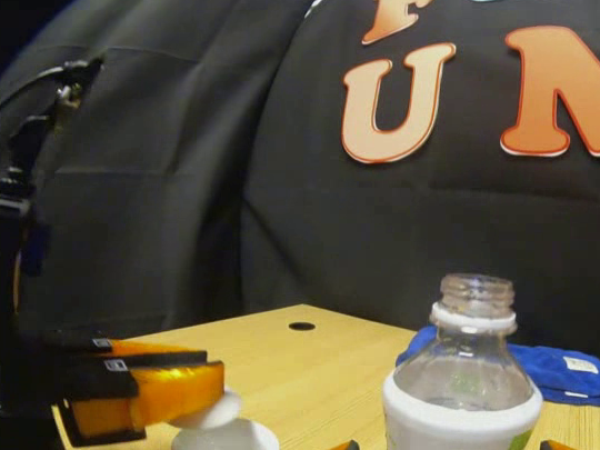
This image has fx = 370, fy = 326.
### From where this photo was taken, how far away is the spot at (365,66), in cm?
Somewhere near 82.6 cm.

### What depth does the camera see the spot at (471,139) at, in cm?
About 59.3 cm.

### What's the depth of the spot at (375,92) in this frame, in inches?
Somewhere near 31.1 in.

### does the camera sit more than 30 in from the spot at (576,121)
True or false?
False.

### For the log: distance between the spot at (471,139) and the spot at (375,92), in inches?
Around 11.8 in.

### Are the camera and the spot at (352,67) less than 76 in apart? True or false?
True.

